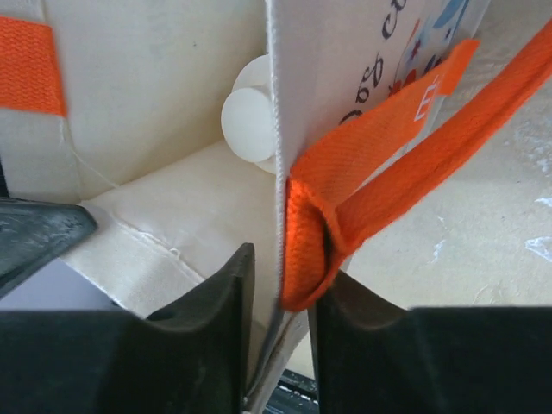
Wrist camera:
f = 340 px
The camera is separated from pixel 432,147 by 10.1cm.
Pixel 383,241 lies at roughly 33.4cm from the camera.
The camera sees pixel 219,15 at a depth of 19.1cm.
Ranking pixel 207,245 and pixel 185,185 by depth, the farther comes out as pixel 185,185.
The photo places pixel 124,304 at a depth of 12.1cm.
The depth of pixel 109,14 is 16.0cm.
